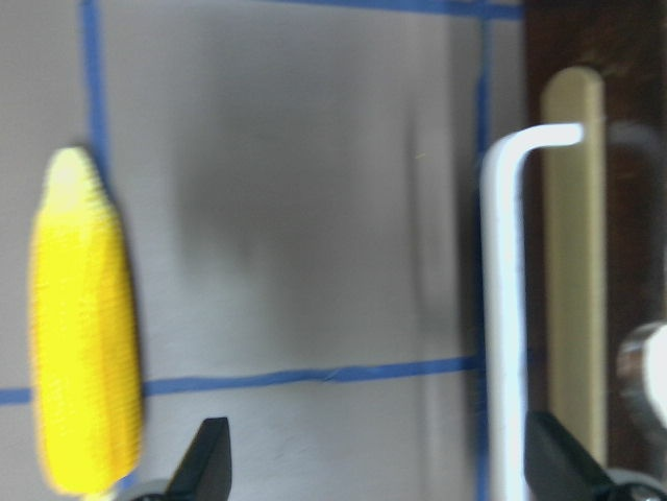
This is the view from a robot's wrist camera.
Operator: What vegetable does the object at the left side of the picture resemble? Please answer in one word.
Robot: Corn
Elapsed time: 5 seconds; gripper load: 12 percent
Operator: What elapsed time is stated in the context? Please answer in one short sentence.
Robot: The stated elapsed time is 5 seconds.
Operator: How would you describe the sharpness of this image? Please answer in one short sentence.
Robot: The image is noticeably blurred.
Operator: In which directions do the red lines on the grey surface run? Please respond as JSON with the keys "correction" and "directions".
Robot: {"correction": "The lines on the grey surface are blue, not red.", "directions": ["roughly horizontal", "roughly vertical"]}
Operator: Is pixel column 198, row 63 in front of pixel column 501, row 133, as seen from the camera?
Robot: yep
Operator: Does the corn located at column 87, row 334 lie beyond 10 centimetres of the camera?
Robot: yep
